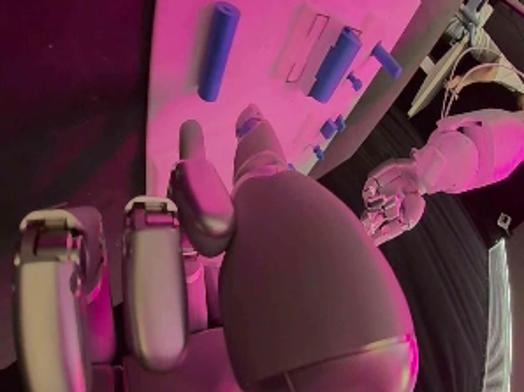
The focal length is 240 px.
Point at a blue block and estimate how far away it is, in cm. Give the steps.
Location: (224, 20)
Edges: (205, 98), (228, 5)
Span in pixels = sqrt((228 - 205)^2 + (98 - 5)^2) = 96 px
Real span: about 4.9 cm
Depth = focal length * real span / span in pixels = 240 * 4.9 / 96 = 12.2 cm
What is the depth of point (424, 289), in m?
1.09
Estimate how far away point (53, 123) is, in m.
0.10
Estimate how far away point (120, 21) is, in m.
0.10
